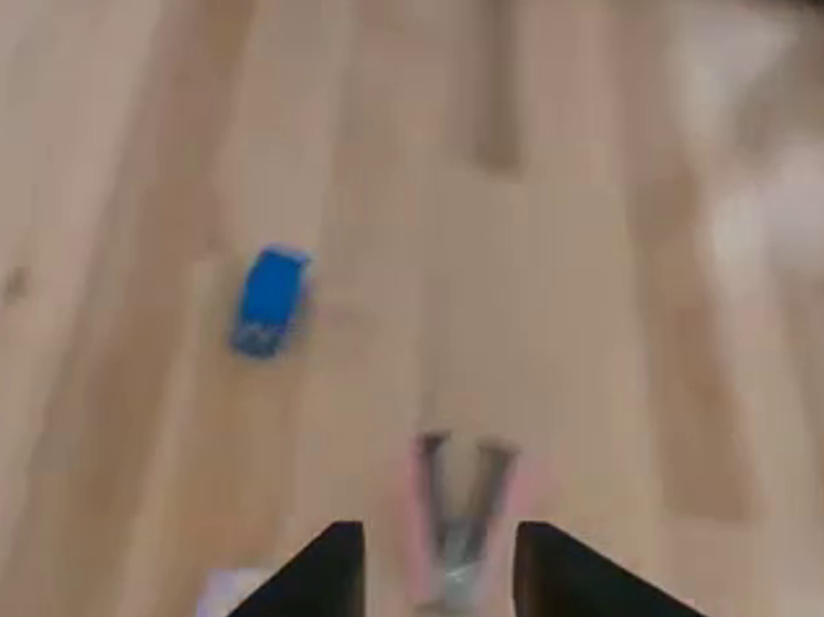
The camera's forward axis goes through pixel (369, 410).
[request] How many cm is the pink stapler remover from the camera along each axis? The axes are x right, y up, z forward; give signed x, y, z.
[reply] (2.9, -4.8, 26.5)
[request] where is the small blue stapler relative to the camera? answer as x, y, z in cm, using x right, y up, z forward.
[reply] (-3.4, 3.7, 28.3)
